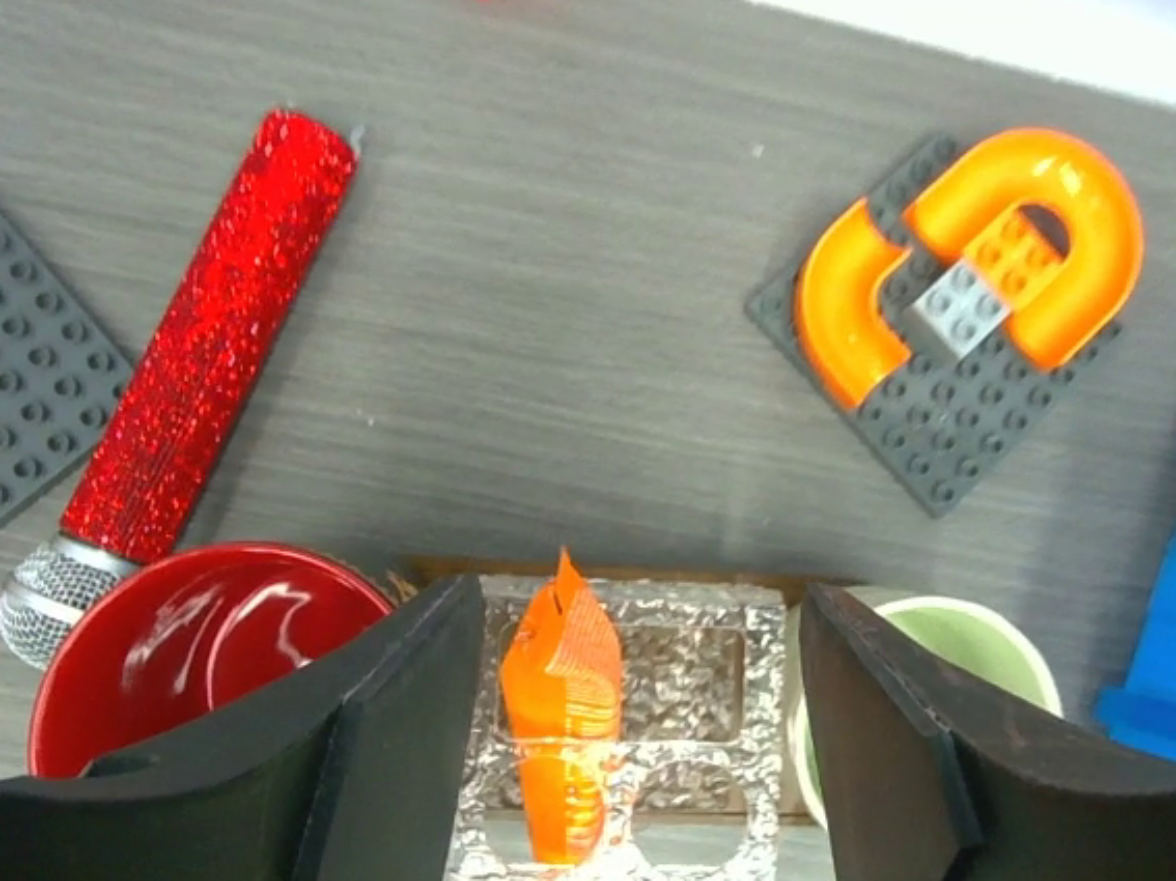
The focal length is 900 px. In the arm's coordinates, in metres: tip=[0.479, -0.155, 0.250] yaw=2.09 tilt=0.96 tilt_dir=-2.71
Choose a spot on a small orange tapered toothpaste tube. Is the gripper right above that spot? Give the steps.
Small orange tapered toothpaste tube: at (563, 701)
Going straight down, the gripper lands at: (593, 576)
Error right in the image ≈ -0.010 m
Error up in the image ≈ -0.037 m
Image right, in the arm's axes = (cos(yaw), sin(yaw)) = (cos(2.09), sin(2.09)) = (-0.496, 0.868)
Image up, in the arm's axes = (-sin(yaw), cos(yaw)) = (-0.868, -0.496)
Move = error right · image right + error up · image up = -0.010 · (-0.496, 0.868) + (-0.037) · (-0.868, -0.496) = (0.037, 0.010) m
Target = tip + move = (0.479, -0.155) + (0.037, 0.010) = (0.516, -0.145) m
Distance to move = √(0.037² + 0.010²) = 0.038 m
Lined up (within 0.02 m)? 0.038 ≥ 0.02, so no
